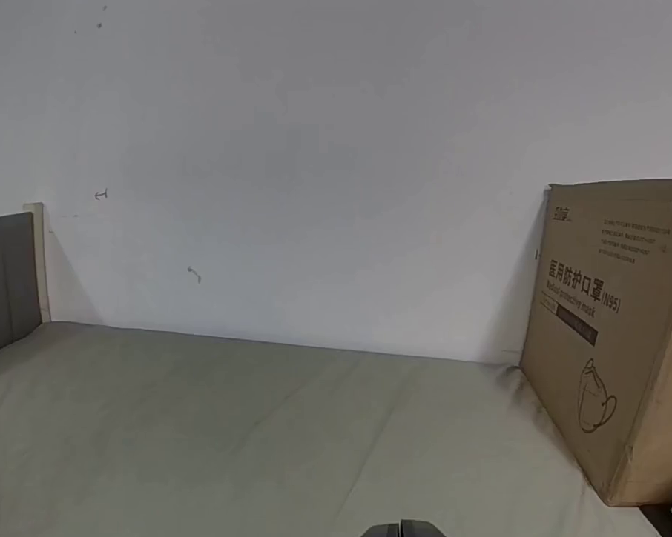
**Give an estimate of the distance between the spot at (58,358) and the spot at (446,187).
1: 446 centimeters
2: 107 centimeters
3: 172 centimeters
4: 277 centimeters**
2

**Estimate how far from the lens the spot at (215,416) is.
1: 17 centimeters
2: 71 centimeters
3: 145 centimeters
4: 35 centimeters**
2

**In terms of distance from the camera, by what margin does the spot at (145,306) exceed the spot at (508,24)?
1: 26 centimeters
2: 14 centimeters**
1

